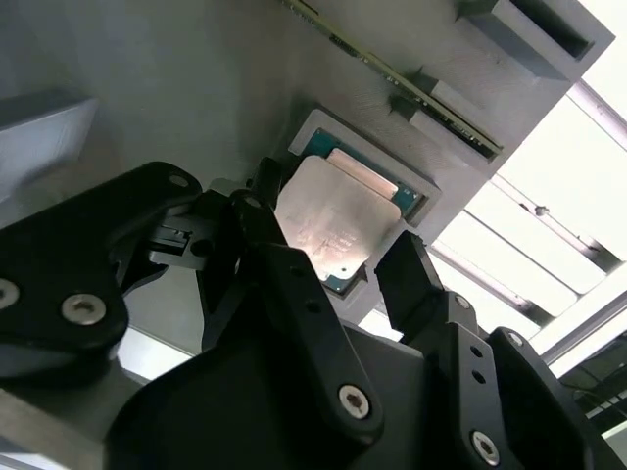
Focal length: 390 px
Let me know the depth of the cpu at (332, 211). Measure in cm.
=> Estimated at 14.3cm.
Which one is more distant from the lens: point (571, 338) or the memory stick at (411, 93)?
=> Farther: point (571, 338)
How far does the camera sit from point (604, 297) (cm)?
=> 18.8cm, roughly.
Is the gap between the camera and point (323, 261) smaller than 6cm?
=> no
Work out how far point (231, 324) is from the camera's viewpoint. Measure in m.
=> Approximately 0.095m.
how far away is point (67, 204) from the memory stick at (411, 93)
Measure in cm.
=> It's about 9.9cm.
